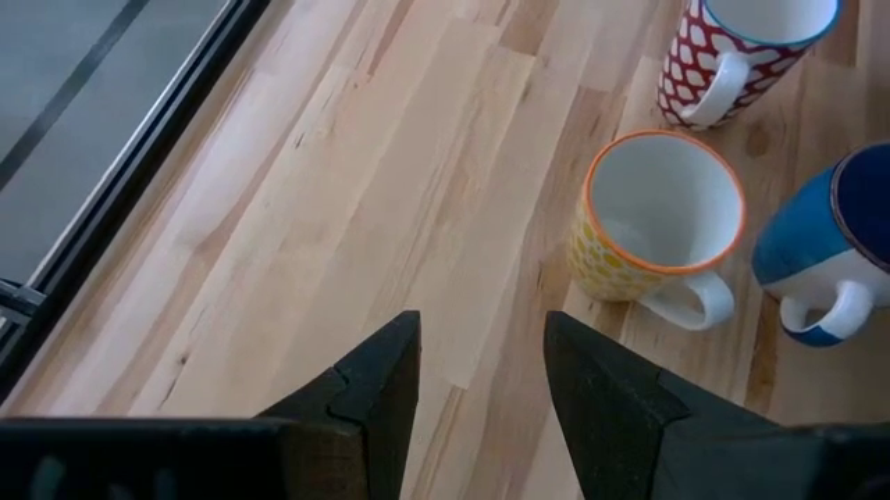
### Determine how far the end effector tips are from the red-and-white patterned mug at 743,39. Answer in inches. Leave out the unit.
11.0

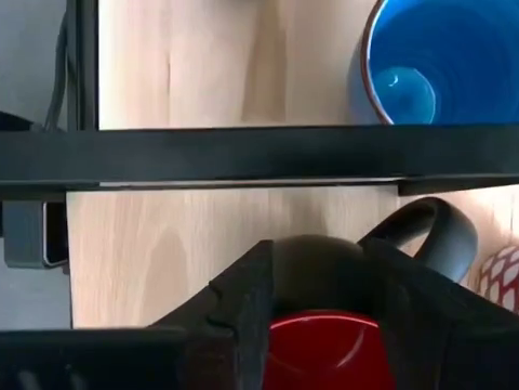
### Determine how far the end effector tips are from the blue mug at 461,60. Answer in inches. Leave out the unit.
6.1

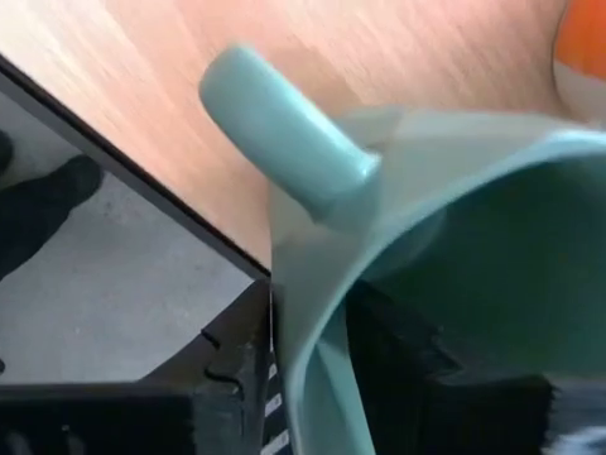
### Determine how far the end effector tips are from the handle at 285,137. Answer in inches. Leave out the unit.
2.0

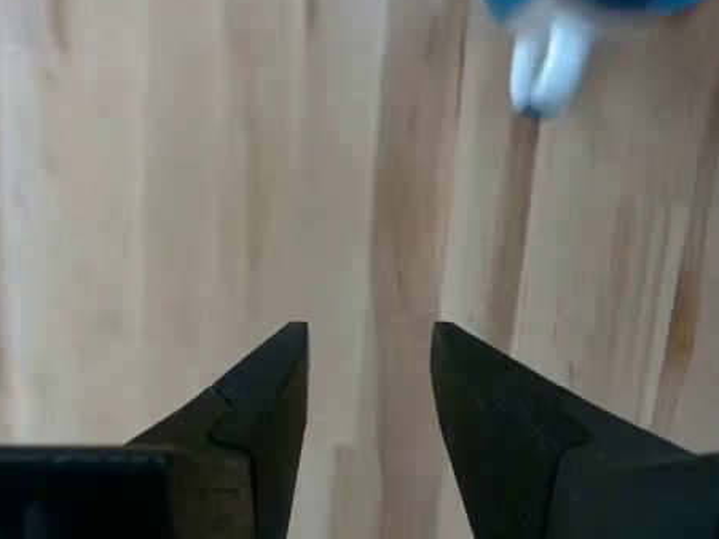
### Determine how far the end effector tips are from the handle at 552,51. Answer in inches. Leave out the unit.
6.2

